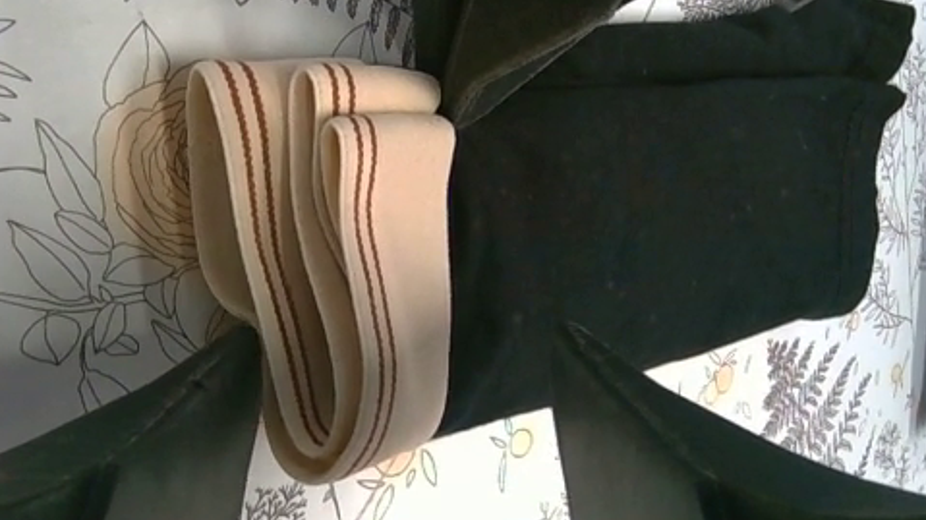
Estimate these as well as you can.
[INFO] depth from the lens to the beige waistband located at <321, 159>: 125 millimetres
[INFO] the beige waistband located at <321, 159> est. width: 45 millimetres
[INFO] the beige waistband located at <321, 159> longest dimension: 72 millimetres
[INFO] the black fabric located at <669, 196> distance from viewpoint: 195 millimetres
